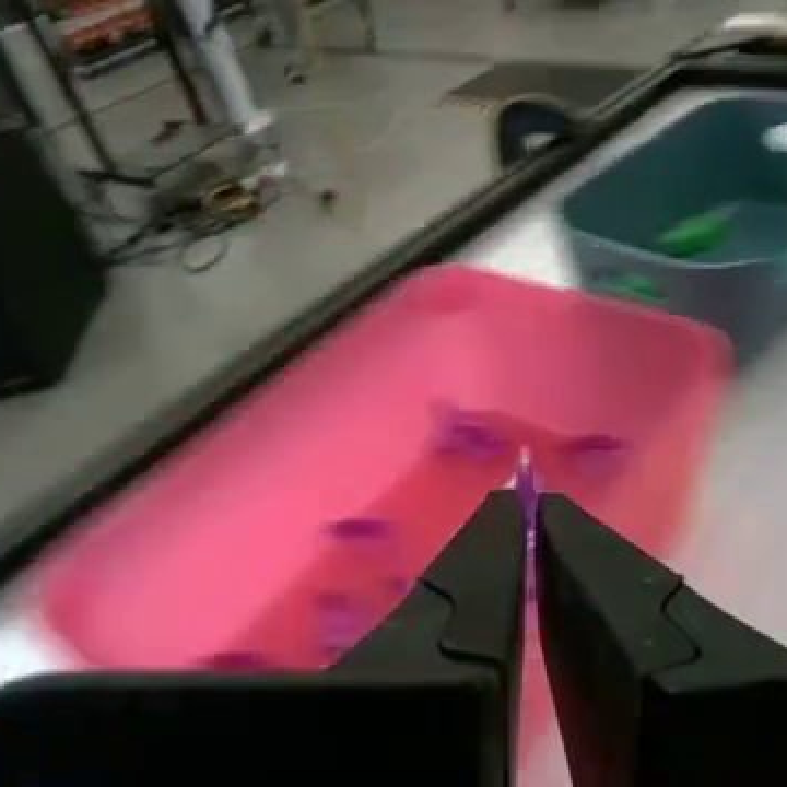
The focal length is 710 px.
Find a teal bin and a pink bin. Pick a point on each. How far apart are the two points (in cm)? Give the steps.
Teal bin: pixel (713, 226), depth ≈ 36.6 cm
Pink bin: pixel (232, 571), depth ≈ 23.8 cm
Offset across the image ≈ 25.4 cm
Depth offset = 36.6 − 23.8 = 12.8 cm
Straight-line distance = √(offset across the image² + depth offset²) = √(25.4² + 12.8²) = 28.4 cm
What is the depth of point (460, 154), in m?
2.734
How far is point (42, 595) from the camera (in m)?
0.189
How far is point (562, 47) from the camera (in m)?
3.444
